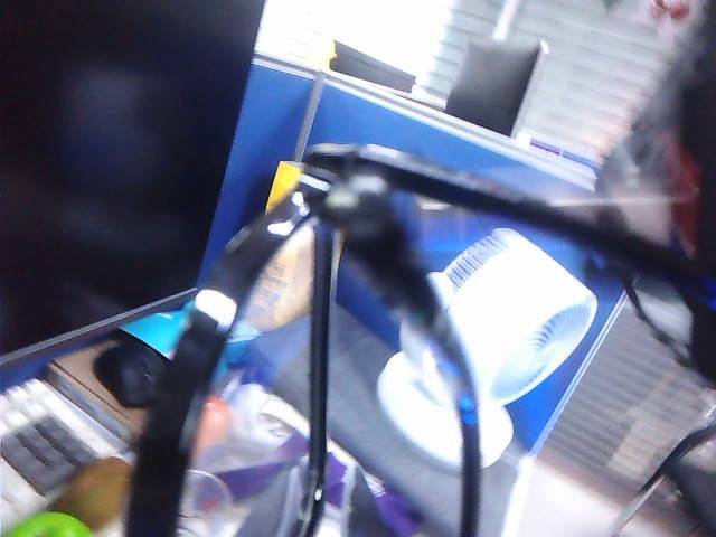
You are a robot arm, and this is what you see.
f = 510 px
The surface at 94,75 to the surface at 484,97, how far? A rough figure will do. 66 centimeters
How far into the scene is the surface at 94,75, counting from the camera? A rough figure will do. 36 centimeters
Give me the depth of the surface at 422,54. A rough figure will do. 191 centimeters
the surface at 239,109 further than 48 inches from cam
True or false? False
